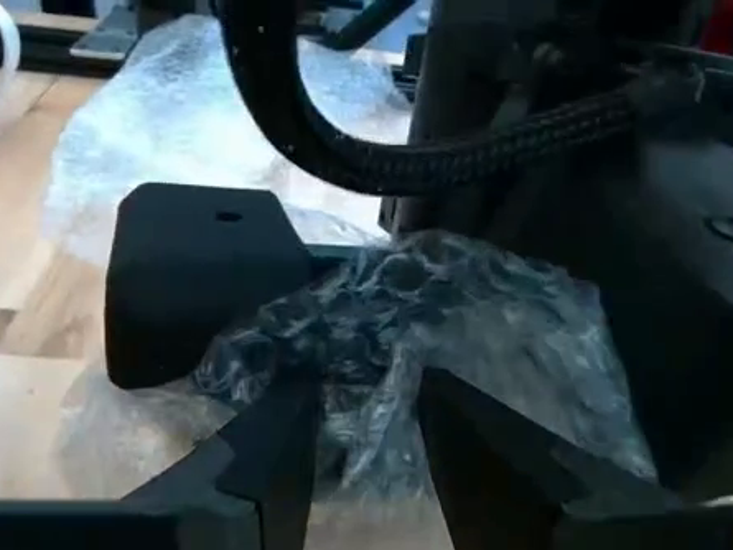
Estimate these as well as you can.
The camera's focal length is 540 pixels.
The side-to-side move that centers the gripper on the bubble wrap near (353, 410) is 0.5cm to the left.
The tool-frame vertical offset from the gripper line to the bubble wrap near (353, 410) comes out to 0.4cm down.
